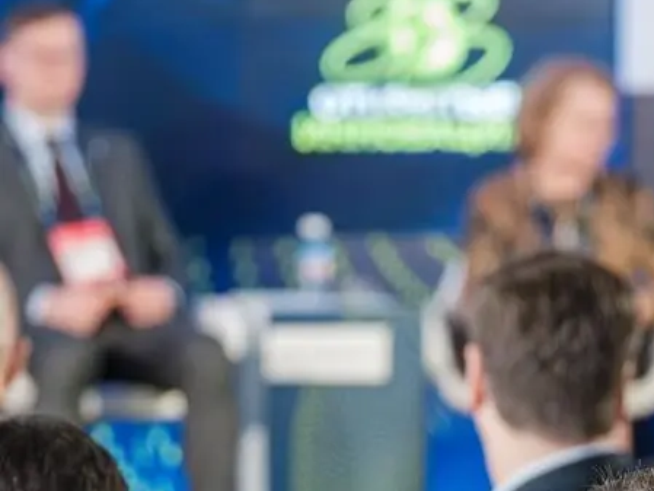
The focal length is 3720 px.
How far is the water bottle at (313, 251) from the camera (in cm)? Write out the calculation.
Edge pixels: (316, 212), (316, 290)
Physical size ~ 25.9 cm
Size in the image = 290 - 212 = 78 px
Distance from the camera = focal length * physical size / size in the image = 3720 * 25.9 / 78 = 1235.2 cm
